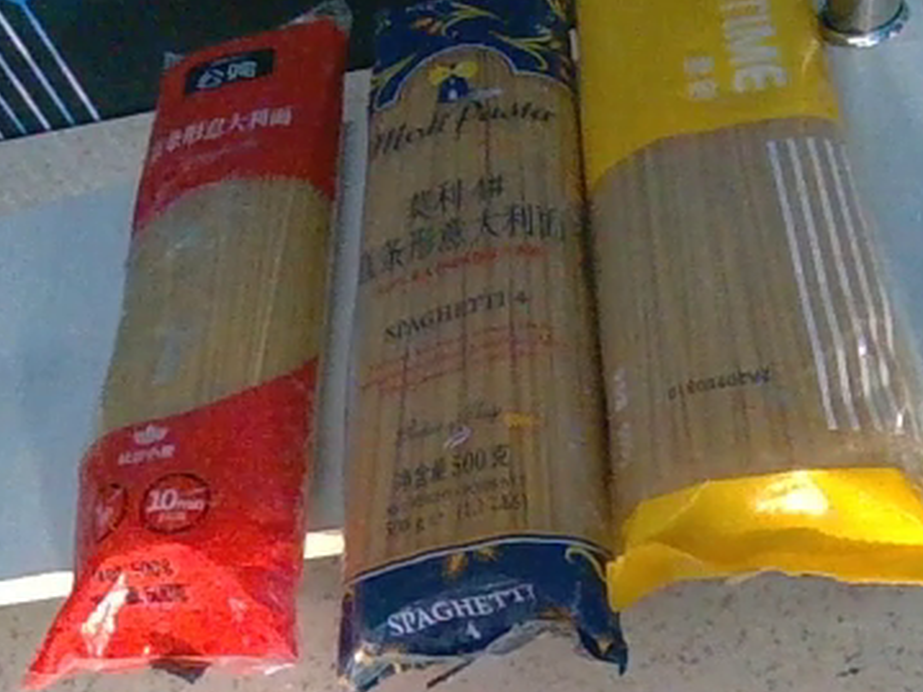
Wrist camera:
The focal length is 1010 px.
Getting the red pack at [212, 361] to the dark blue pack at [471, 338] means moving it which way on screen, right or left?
right

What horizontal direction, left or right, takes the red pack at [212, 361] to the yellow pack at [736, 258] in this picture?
right

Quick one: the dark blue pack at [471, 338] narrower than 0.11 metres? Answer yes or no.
yes

